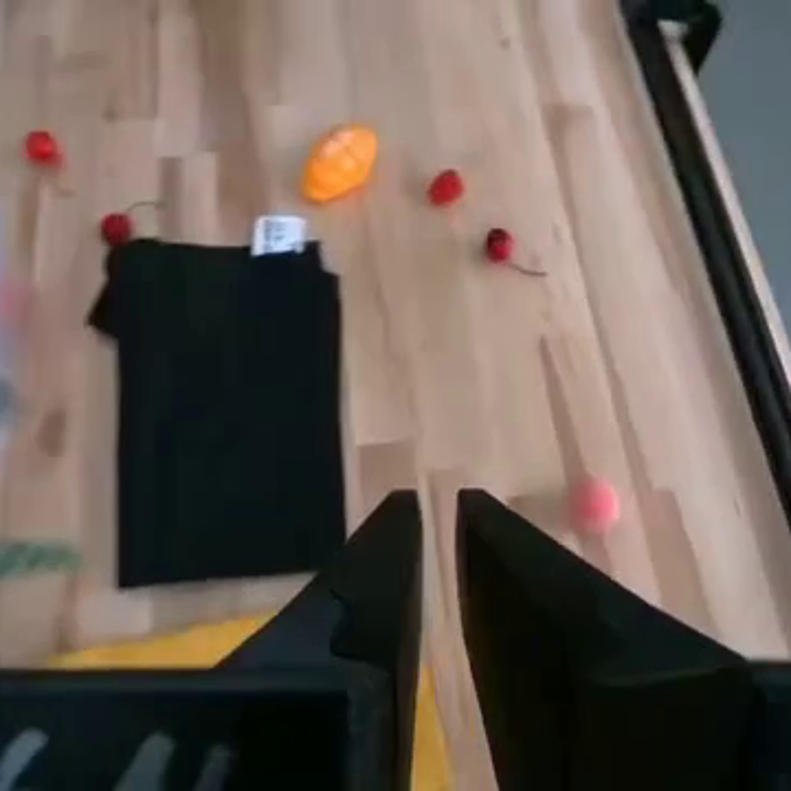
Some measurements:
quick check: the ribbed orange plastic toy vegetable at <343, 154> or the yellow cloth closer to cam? The yellow cloth
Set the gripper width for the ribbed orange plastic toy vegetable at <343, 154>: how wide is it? 45mm
